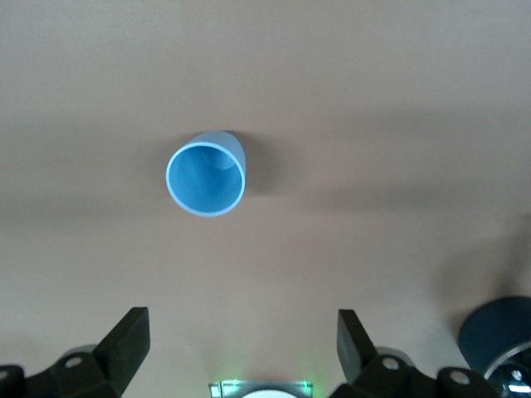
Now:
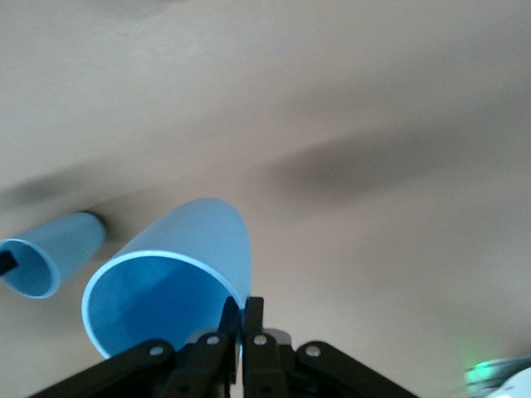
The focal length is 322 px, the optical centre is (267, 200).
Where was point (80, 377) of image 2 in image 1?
on the gripper
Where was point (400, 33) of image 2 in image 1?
[135, 83]
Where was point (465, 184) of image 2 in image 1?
[196, 228]
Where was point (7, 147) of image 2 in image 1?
out of view
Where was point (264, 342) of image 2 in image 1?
on the gripper
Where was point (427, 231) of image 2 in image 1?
[164, 259]
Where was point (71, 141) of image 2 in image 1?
out of view
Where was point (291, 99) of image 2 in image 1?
[36, 109]
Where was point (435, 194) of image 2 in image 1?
[169, 229]
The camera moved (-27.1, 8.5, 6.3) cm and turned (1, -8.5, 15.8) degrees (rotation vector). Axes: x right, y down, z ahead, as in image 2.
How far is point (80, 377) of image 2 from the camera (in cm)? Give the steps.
Same point in image 1: it moves with the camera, so can't triangulate
Estimated depth ≈ 9.6 cm
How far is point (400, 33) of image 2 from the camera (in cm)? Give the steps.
Same point in image 1: (135, 83)
Lens distortion: small
Corrected for the turn = (135, 83) rotated by (-1, 8.5, -15.8) degrees = (164, 127)
Shift in x = 164 - 400 = -236 px
Pixels from centre = 164 - 267 = -103 px
Depth = (focal length * move right - pixels from centre * move ahead) / shift = (322 * (-27.1) - (-103) * 6.3) / (-236) = (-8726.2 - (-648.9)) / (-236) = -8077.3 / (-236) = 34.2 cm
